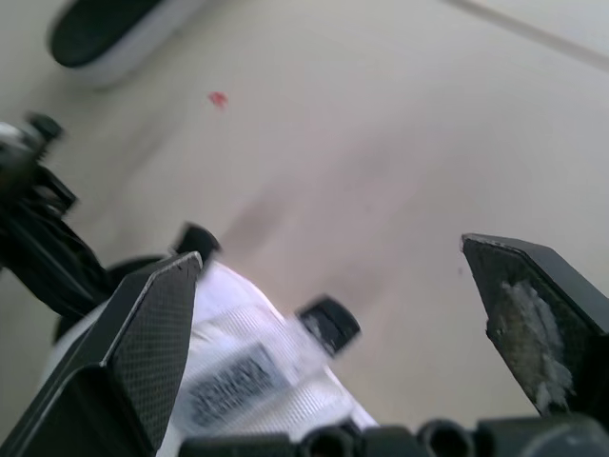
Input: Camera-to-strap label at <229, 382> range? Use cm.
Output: 13.7
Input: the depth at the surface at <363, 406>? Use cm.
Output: 13.8
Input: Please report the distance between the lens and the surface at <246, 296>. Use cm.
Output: 15.9
